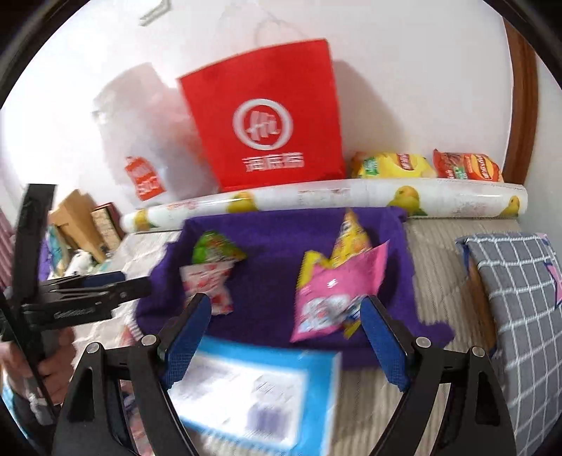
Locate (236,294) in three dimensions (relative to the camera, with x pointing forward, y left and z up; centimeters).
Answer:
(27.2, 6.5, -7.4)

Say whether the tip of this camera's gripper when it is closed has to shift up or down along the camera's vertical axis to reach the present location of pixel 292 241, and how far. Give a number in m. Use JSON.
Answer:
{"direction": "up", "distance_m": 0.032}

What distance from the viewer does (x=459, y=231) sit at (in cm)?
27.1

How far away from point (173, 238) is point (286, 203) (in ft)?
0.80

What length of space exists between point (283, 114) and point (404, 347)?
0.986 ft

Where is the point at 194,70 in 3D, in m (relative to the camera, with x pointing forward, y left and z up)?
(0.225, 0.133, 0.246)

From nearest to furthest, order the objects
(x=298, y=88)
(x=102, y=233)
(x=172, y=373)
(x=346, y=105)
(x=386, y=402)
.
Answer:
(x=172, y=373) < (x=386, y=402) < (x=298, y=88) < (x=346, y=105) < (x=102, y=233)

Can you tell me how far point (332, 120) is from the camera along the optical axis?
0.875 feet

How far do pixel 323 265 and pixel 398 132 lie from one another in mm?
339

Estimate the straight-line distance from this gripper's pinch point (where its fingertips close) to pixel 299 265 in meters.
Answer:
0.16

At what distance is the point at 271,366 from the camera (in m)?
0.15

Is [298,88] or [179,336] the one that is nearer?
[179,336]

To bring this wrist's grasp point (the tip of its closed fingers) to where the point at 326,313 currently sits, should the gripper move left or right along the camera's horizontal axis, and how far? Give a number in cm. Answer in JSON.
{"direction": "right", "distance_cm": 3.7}

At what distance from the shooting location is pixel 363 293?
0.18m

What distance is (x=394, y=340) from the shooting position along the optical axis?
0.07 meters

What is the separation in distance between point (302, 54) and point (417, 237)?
30.5cm

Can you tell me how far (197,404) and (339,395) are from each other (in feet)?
0.43

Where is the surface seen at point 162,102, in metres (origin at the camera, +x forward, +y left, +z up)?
(0.279, 0.216, 0.240)

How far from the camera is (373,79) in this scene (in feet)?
0.97

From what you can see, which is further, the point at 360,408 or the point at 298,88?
the point at 298,88

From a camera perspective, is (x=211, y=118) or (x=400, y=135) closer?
(x=211, y=118)

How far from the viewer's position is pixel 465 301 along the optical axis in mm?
194

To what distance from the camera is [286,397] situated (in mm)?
127

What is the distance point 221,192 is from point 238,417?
0.40m

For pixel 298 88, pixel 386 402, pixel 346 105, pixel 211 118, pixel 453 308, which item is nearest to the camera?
pixel 386 402

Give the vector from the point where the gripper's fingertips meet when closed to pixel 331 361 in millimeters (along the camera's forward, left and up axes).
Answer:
(14, -34, -57)

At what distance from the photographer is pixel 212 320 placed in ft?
0.80
